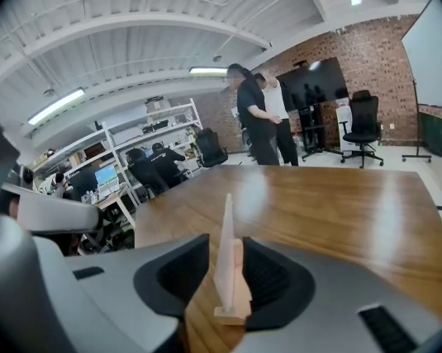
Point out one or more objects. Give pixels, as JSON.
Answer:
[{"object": "card", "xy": [227, 234]}]

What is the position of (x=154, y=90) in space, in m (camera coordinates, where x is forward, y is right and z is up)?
(2.623, -1.734, 2.212)

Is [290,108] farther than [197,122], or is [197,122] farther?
[197,122]

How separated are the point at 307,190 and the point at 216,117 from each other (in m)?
5.18

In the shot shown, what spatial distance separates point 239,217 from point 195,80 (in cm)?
423.1

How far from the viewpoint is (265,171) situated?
51.5cm

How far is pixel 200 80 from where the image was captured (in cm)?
324.8

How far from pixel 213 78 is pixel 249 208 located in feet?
15.08

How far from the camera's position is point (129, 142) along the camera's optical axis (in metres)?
2.11

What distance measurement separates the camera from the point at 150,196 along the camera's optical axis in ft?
5.02

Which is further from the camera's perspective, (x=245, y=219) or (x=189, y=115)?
(x=189, y=115)

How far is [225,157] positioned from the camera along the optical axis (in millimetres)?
2513

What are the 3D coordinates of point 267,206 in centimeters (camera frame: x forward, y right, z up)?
(31.3, 12.2, -8.1)

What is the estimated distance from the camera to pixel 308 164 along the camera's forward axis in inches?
74.90

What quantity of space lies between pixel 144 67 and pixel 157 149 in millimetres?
2024

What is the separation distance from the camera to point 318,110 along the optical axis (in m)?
1.81

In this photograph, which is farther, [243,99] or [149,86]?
[149,86]

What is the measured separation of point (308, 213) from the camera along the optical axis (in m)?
0.23
